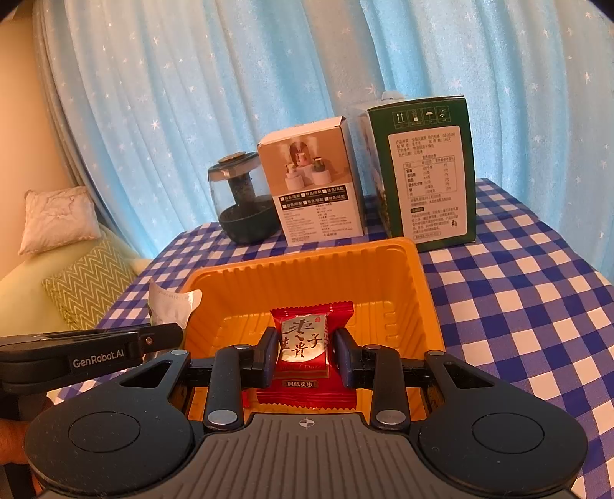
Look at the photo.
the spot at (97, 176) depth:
106.4 cm.
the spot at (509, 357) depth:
21.0 cm.
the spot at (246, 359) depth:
9.4 cm.
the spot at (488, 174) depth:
55.0 cm.
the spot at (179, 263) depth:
56.7 cm.
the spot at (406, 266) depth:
26.8 cm.
